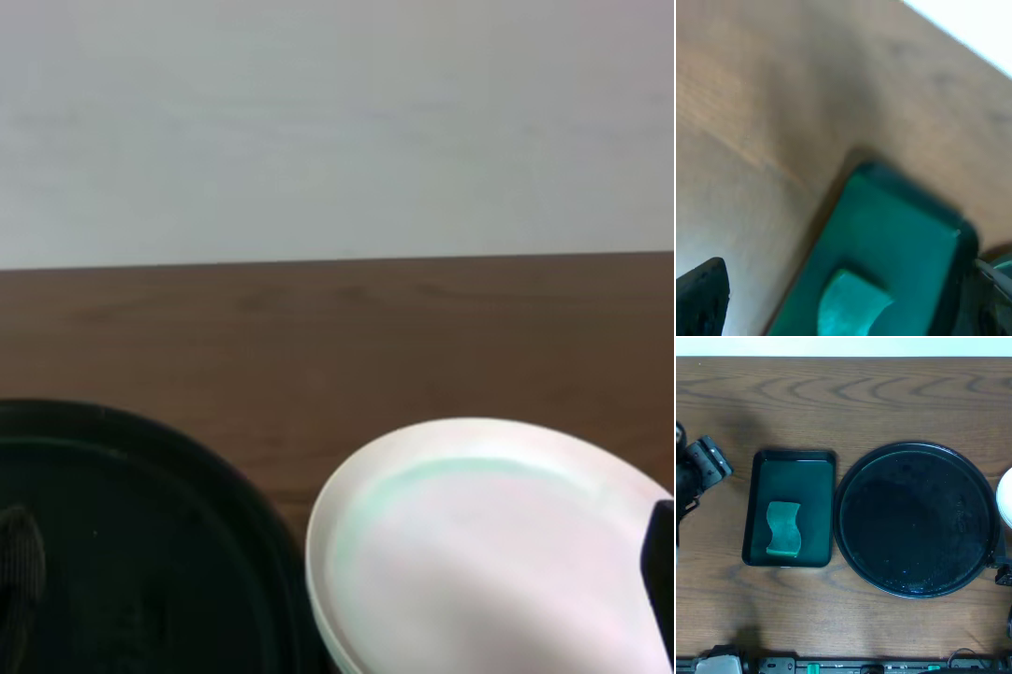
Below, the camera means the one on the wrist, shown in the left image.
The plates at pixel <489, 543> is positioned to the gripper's right.
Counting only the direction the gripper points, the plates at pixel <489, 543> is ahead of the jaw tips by 0.167 m.
